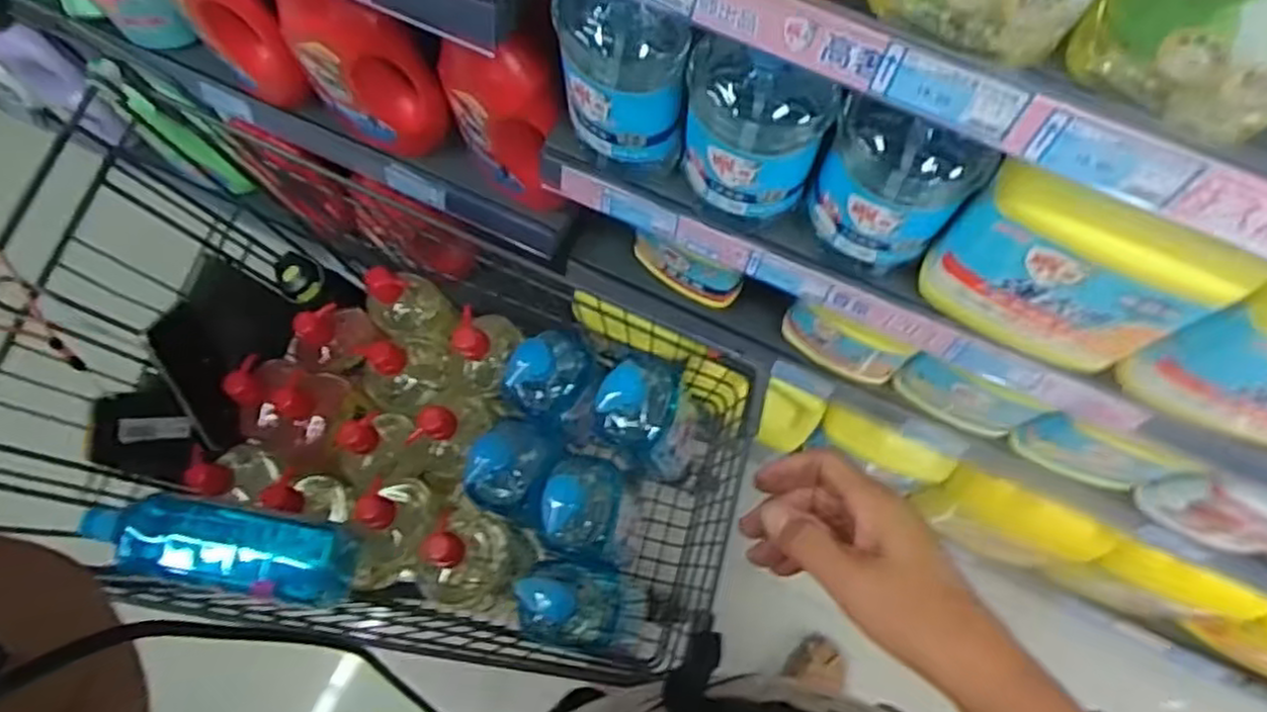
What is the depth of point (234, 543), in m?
0.730
